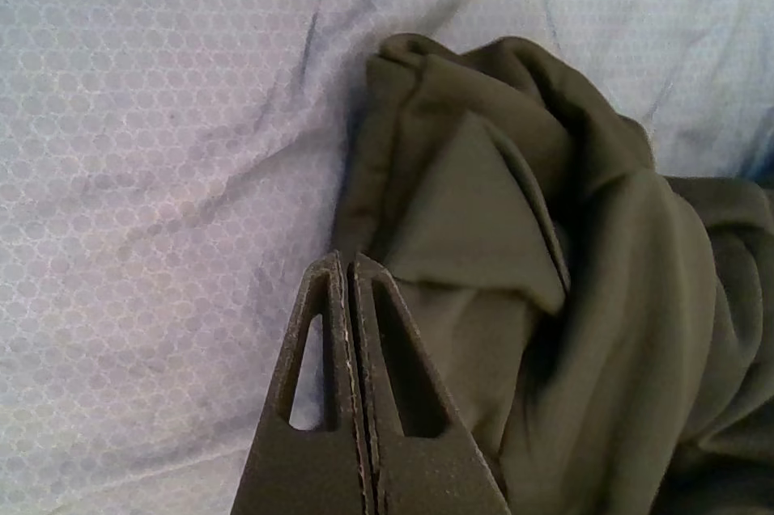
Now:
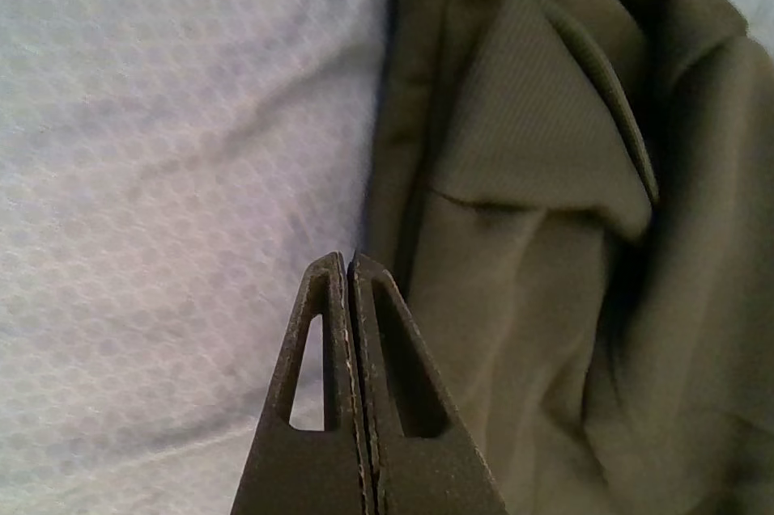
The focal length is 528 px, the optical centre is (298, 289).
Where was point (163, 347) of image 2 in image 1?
[144, 381]
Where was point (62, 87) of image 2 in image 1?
[67, 166]
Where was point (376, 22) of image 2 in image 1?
[331, 110]
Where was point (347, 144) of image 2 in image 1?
[306, 209]
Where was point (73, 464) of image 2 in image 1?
[62, 484]
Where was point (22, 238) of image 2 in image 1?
[27, 289]
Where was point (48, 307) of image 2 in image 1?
[47, 347]
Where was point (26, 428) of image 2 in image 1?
[22, 452]
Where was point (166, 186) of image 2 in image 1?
[151, 245]
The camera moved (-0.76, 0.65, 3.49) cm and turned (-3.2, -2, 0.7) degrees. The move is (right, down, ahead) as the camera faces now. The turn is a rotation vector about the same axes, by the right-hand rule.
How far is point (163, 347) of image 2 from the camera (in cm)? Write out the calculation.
Same point in image 1: (144, 381)
Lens distortion: small
With the camera's turn undone = (144, 381) rotated by (3.2, 2, -0.7) degrees = (166, 352)
Shift in y = 352 − 347 = 5 px, too small to triangulate
Estimated depth ≈ 19.5 cm
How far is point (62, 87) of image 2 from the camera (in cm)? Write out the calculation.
Same point in image 1: (67, 166)
Lens distortion: small
With the camera's turn undone = (67, 166) rotated by (3.2, 2, -0.7) degrees = (84, 139)
Shift in y = 139 − 87 = 52 px
Pixels from centre = 139 − 289 = -150 px
Depth = (focal length × move down − pixels from centre × move ahead) ÷ shift = (528 × 0.65 − (-150) × 3.49) ÷ 52 = (343.2 − (-523.5)) ÷ 52 = 866.7 ÷ 52 = 16.7 cm
